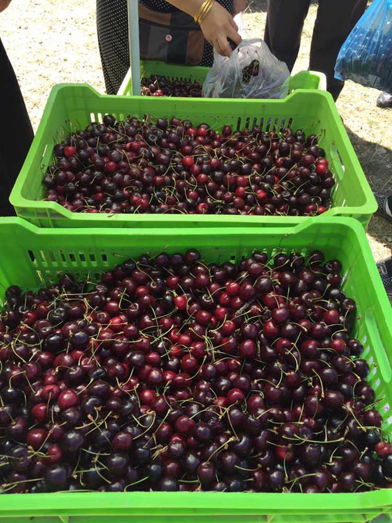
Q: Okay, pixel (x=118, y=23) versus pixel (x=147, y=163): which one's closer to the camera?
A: When pixel (x=118, y=23) and pixel (x=147, y=163) are compared by distance to the camera, the closer is pixel (x=147, y=163).
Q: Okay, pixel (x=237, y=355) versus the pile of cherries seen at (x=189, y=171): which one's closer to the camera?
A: When pixel (x=237, y=355) and the pile of cherries seen at (x=189, y=171) are compared by distance to the camera, the closer is pixel (x=237, y=355).
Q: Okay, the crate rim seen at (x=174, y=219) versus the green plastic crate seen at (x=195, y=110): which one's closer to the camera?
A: When the crate rim seen at (x=174, y=219) and the green plastic crate seen at (x=195, y=110) are compared by distance to the camera, the closer is the crate rim.
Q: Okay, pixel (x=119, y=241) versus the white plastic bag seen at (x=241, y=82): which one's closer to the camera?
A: When pixel (x=119, y=241) and the white plastic bag seen at (x=241, y=82) are compared by distance to the camera, the closer is pixel (x=119, y=241).
